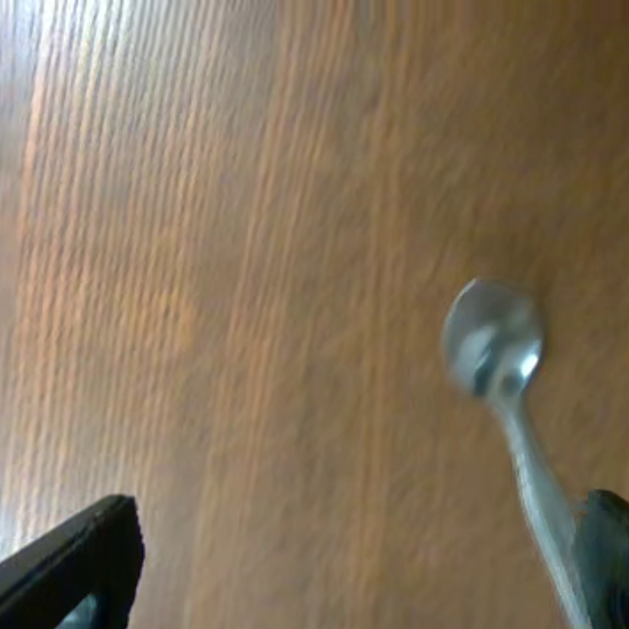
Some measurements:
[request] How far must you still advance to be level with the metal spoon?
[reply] approx. 0.081 metres
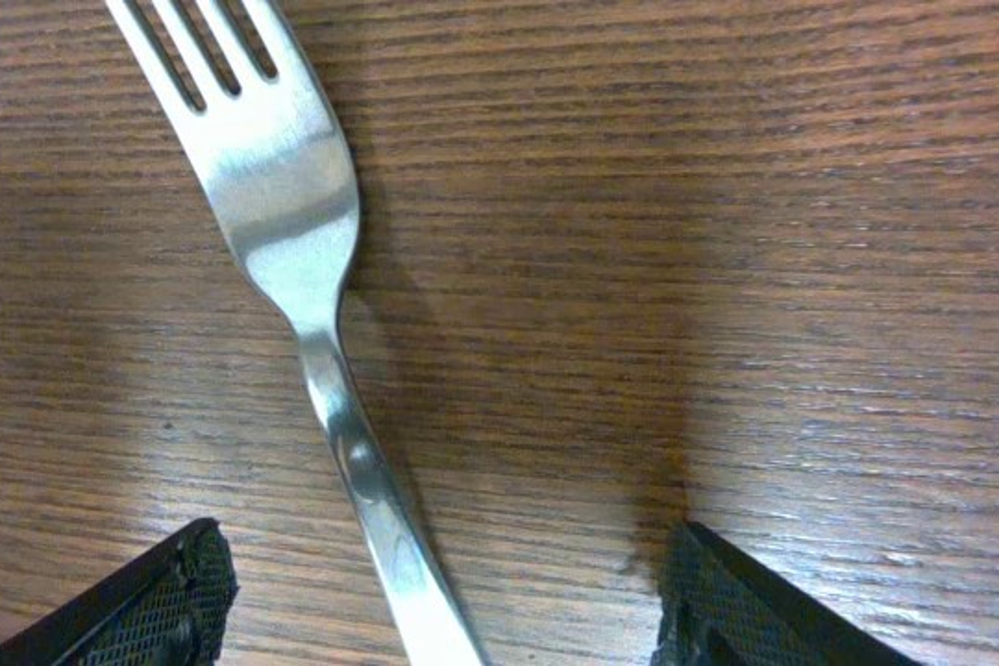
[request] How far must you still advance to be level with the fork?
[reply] approx. 0.029 metres
